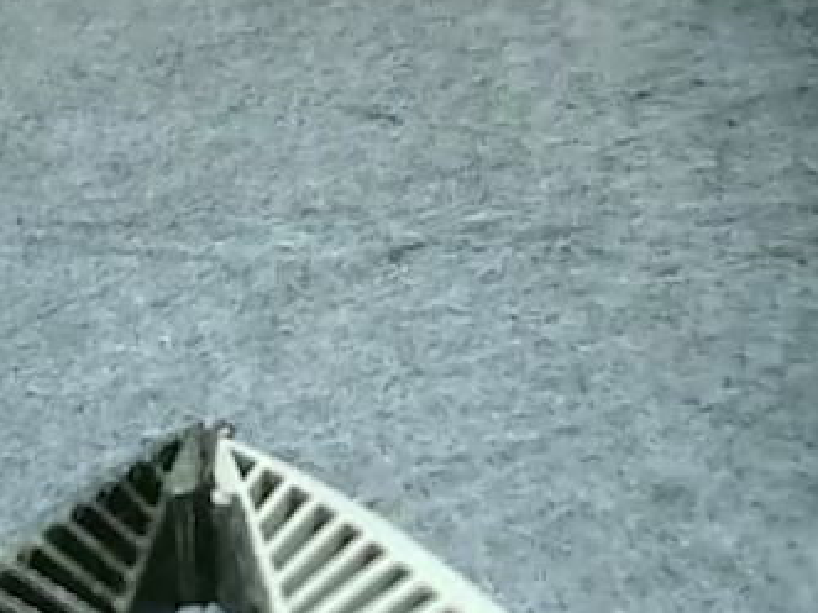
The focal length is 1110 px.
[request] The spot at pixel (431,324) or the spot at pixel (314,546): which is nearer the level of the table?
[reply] the spot at pixel (431,324)
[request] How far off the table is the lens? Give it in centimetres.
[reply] about 18.7 centimeters
